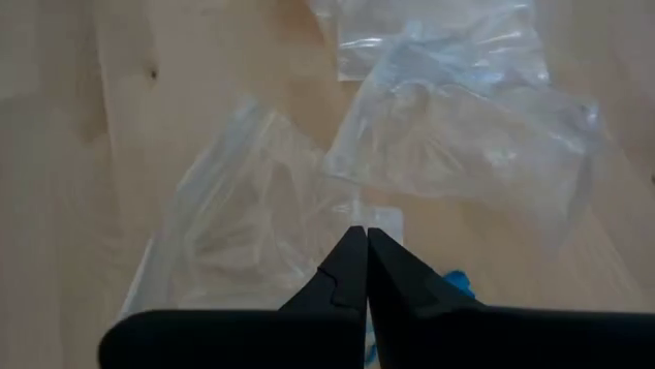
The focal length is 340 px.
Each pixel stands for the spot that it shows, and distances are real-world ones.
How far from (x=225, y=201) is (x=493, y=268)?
0.179 m

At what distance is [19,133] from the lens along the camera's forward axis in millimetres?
239

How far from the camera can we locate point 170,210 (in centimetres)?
22.3

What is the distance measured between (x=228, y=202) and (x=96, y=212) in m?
0.088

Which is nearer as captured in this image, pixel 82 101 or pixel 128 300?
pixel 128 300

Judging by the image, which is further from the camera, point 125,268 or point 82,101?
point 82,101

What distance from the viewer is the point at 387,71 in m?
0.255

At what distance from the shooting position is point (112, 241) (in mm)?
216

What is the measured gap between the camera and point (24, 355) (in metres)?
0.196

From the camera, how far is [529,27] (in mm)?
269

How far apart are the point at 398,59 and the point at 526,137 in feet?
0.361

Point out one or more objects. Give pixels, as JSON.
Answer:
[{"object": "clear bags", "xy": [462, 143]}]

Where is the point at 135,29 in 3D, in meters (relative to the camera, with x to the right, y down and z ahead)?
(-0.153, -0.124, 0.267)

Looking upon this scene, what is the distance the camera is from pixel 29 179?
22.9 cm

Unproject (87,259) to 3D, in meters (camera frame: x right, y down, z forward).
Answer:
(-0.153, 0.048, 0.213)

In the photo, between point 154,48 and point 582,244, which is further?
point 154,48

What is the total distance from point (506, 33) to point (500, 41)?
0.010 meters

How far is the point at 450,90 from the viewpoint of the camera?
9.87 inches
